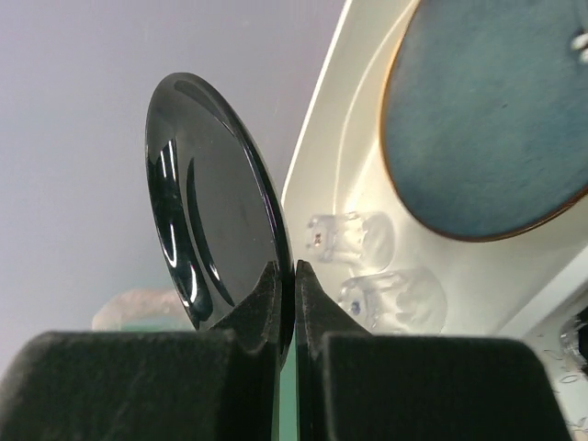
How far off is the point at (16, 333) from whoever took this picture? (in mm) Estimated at 462 mm.
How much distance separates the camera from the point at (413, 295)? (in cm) The camera is 28.9 cm from the point at (413, 295).
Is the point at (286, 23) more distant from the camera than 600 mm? no
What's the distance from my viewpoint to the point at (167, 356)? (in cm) It's 3.3 cm away.
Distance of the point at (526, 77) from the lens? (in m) Looks like 0.215 m.
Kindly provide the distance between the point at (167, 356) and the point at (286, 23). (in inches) Best guess: 14.6 in.
